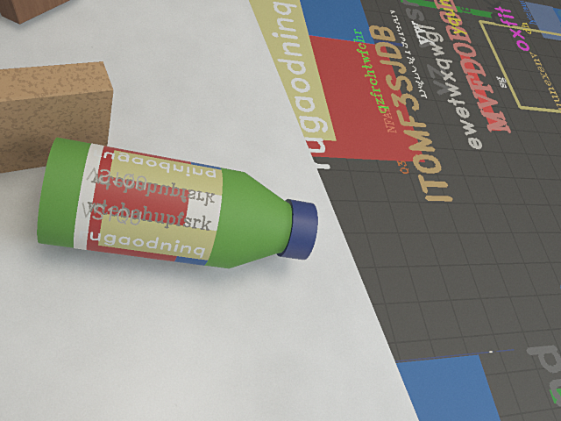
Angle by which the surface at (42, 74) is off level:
0°
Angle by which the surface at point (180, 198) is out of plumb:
73°
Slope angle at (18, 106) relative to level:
90°
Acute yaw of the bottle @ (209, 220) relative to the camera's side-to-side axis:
0°
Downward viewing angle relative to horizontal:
54°
